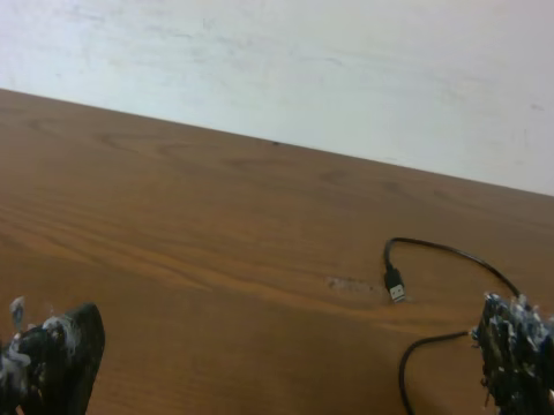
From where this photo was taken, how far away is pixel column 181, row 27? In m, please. 0.552
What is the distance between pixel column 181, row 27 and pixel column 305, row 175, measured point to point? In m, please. 0.287
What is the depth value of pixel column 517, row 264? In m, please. 0.420
